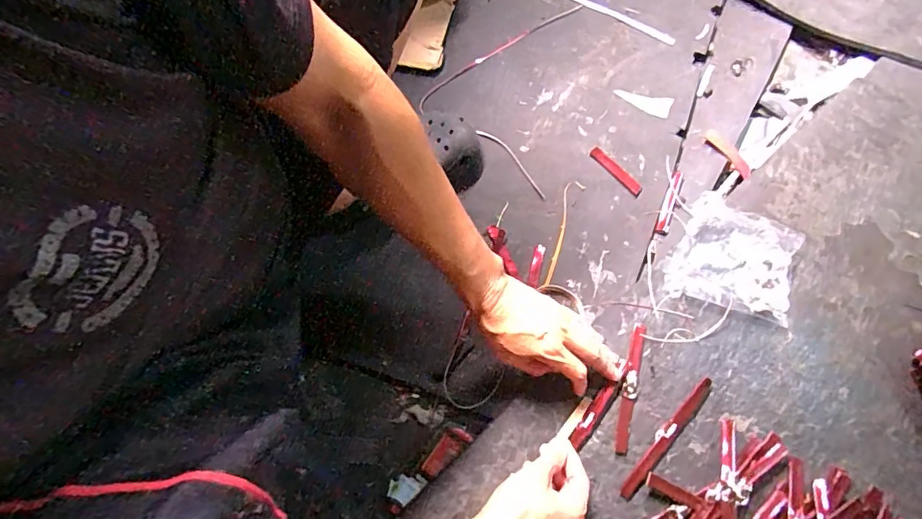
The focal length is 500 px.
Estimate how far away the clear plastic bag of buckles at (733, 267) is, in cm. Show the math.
Edges: (664, 259), (789, 294)
Physical size ≈ 15.3 cm
Size in pixels = √((789 - 664)² + (294 - 259)²) = 130 px
Distance from the camera = focal length × physical size / size in pixels = 500 × 15.3 / 130 = 58.8 cm
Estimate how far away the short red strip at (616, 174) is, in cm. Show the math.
Edges: (592, 148), (640, 193)
Physical size ≈ 8.5 cm
Size in pixels = √((640 - 592)² + (193 - 148)²) = 66 px
Distance from the camera = focal length × physical size / size in pixels = 500 × 8.5 / 66 = 64.4 cm
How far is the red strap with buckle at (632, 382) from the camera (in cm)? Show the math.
Edges: (639, 324), (620, 455)
Physical size ≈ 14.5 cm
Size in pixels = √((639 - 620)² + (455 - 324)²) = 132 px
Distance from the camera = focal length × physical size / size in pixels = 500 × 14.5 / 132 = 54.9 cm
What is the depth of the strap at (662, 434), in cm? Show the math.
Edges: (710, 379), (621, 497)
Physical size ≈ 15.8 cm
Size in pixels = √((710 - 621)² + (497 - 379)²) = 148 px
Distance from the camera = focal length × physical size / size in pixels = 500 × 15.8 / 148 = 53.4 cm
